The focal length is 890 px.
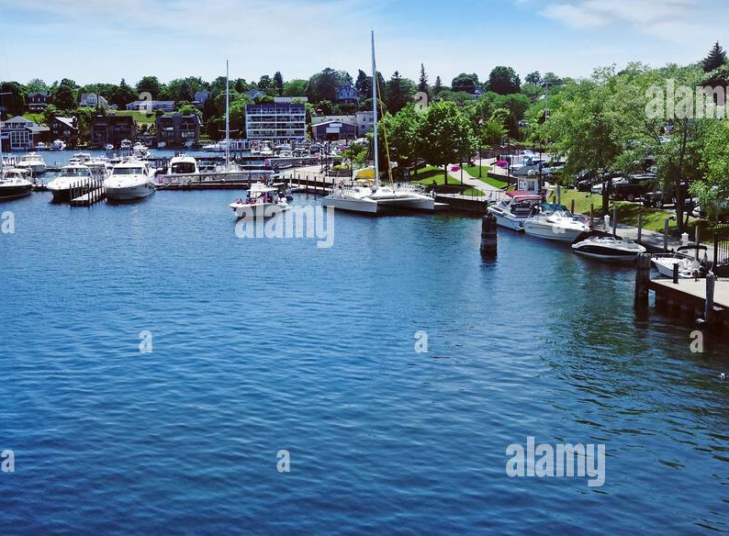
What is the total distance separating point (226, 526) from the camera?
23464mm

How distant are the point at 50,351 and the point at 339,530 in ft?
75.0

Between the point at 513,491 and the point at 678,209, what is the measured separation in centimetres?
4824

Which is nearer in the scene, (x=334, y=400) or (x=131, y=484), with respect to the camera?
(x=131, y=484)

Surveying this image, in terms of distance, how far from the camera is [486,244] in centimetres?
6962

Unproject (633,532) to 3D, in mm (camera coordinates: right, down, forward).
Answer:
(6878, 6829, 23621)

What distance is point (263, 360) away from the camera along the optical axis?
40.0m

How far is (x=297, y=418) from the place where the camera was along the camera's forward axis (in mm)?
32111

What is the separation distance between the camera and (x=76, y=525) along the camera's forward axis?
23.3 meters

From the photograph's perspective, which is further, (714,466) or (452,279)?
(452,279)

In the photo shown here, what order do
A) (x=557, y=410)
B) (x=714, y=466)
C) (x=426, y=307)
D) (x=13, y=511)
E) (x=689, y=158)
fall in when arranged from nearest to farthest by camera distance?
(x=13, y=511), (x=714, y=466), (x=557, y=410), (x=426, y=307), (x=689, y=158)

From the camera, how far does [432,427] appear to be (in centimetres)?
3156

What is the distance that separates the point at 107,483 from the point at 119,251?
172 feet

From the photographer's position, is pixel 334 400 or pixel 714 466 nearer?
pixel 714 466

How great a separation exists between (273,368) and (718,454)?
17.9 metres

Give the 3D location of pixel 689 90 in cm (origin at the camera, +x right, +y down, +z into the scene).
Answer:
(2660, -1460, 7568)

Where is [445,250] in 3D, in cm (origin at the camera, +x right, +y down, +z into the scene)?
(671, -149, 7503)

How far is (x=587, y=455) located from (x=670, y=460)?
251cm

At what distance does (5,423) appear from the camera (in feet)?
102

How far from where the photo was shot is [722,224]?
219 ft

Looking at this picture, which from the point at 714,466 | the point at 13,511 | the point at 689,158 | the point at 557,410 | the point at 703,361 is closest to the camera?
the point at 13,511

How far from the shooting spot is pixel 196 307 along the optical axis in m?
51.7

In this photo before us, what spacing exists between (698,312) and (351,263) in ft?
93.6
